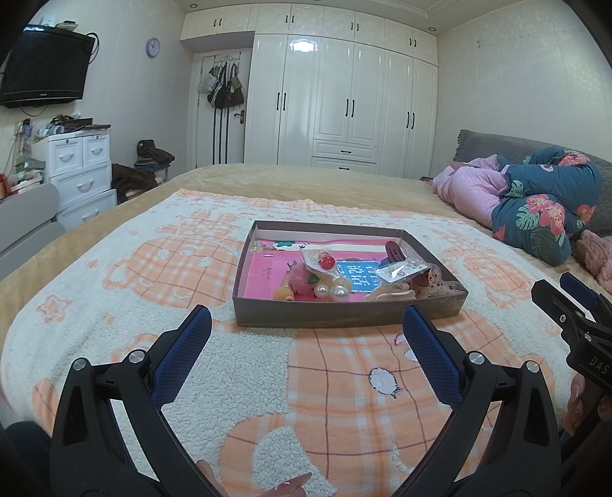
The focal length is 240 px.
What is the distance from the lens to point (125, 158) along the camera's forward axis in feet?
5.352

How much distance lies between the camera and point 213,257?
0.358 m

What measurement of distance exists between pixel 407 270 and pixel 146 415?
0.294 metres

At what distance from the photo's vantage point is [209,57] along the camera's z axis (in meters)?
2.383

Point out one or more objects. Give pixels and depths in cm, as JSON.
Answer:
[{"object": "orange-and-white blanket", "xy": [153, 275], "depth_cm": 29.3}]

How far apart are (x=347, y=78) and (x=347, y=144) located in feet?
2.783

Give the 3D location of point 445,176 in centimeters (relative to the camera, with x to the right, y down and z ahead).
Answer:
(80.1, -38.8, 114.3)

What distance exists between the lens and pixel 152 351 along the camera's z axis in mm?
64

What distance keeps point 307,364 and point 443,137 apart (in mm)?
3114

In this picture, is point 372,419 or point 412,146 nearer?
point 372,419

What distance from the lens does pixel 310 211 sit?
0.623 meters

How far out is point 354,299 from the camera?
300mm

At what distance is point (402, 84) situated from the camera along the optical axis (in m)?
2.267

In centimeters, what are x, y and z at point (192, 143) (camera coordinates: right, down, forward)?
(-164.9, -146.2, 292.6)

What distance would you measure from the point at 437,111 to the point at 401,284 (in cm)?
319.9

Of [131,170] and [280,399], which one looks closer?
[280,399]

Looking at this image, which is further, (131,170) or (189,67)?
(189,67)

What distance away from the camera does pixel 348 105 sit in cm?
239.8
